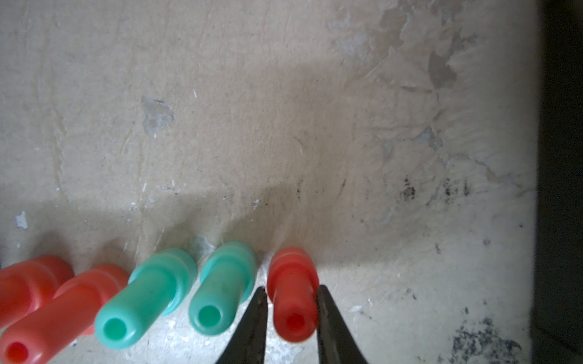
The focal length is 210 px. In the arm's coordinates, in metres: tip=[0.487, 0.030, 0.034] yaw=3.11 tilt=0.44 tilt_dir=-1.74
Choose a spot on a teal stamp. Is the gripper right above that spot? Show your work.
Teal stamp: pixel (221, 290)
Going straight down, the gripper lands at: (291, 297)
Error right in the image ~ -0.027 m
Error up in the image ~ 0.011 m
Image right, in the arm's axes = (cos(yaw), sin(yaw)) = (cos(3.11), sin(3.11)) = (-1.000, 0.032)
Image up, in the arm's axes = (-sin(yaw), cos(yaw)) = (-0.032, -1.000)
Move = error right * image right + error up * image up = -0.027 * (-1.000, 0.032) + 0.011 * (-0.032, -1.000) = (0.027, -0.012) m
Target = tip + move = (0.487, 0.030) + (0.027, -0.012) = (0.514, 0.018) m
Length of the move = sqrt(0.027**2 + (-0.012)**2) = 0.030 m
Lined up (within 0.02 m)? 0.030 >= 0.02, so no
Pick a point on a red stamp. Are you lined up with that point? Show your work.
Red stamp: pixel (293, 292)
Going straight down, the gripper lands at: (291, 297)
Error right in the image ~ 0.001 m
Error up in the image ~ 0.008 m
Image right, in the arm's axes = (cos(yaw), sin(yaw)) = (cos(3.11), sin(3.11)) = (-1.000, 0.032)
Image up, in the arm's axes = (-sin(yaw), cos(yaw)) = (-0.032, -1.000)
Move = error right * image right + error up * image up = 0.001 * (-1.000, 0.032) + 0.008 * (-0.032, -1.000) = (-0.001, -0.008) m
Target = tip + move = (0.487, 0.030) + (-0.001, -0.008) = (0.486, 0.022) m
Length of the move = sqrt((-0.001)**2 + (-0.008)**2) = 0.008 m
Lined up (within 0.02 m)? 0.008 < 0.02, so yes
